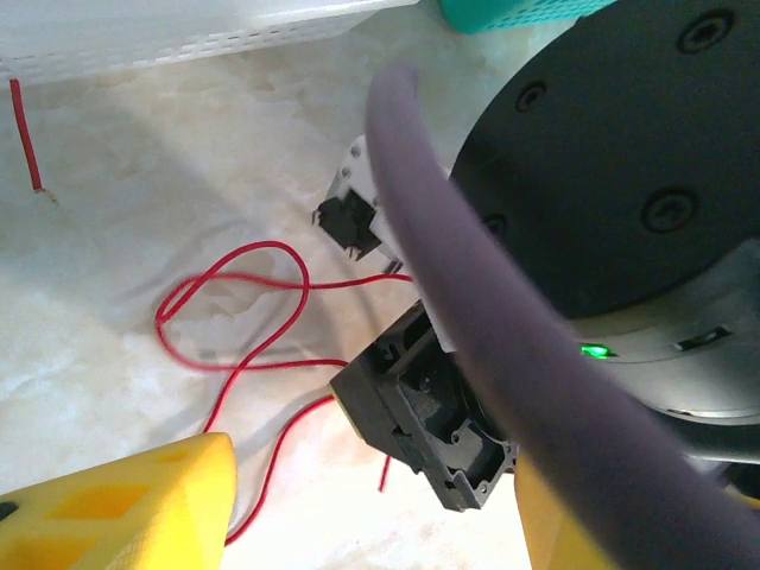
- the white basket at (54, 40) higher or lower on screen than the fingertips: higher
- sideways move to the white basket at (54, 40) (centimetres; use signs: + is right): -9.0
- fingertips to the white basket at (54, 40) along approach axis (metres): 0.076
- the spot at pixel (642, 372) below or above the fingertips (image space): above
